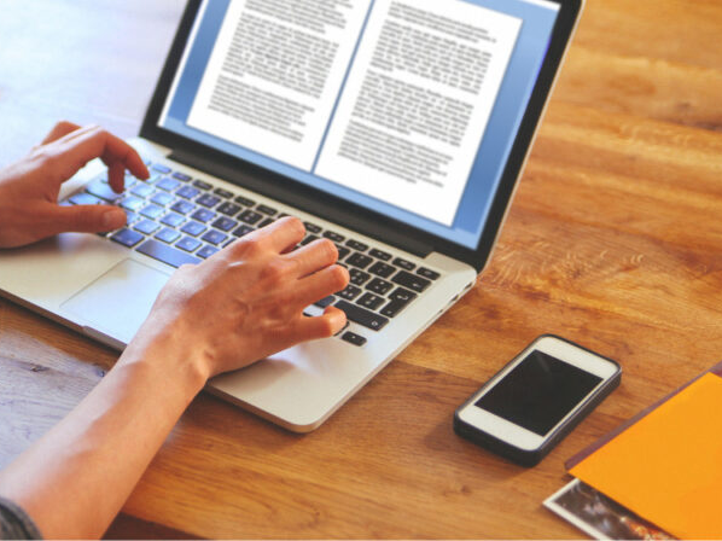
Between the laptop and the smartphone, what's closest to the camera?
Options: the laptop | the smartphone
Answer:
the smartphone
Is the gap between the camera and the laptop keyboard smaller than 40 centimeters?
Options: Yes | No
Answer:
No
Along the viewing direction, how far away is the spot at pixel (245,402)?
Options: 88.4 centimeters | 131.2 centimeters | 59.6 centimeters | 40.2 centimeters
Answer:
88.4 centimeters
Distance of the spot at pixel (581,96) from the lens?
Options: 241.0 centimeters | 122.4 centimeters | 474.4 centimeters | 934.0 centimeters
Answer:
122.4 centimeters
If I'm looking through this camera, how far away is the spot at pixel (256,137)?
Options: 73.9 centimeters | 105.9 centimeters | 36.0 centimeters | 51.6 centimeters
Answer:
105.9 centimeters
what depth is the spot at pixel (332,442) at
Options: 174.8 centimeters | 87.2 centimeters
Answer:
87.2 centimeters
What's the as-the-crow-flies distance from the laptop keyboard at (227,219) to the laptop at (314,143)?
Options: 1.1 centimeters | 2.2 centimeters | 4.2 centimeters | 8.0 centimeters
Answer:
8.0 centimeters
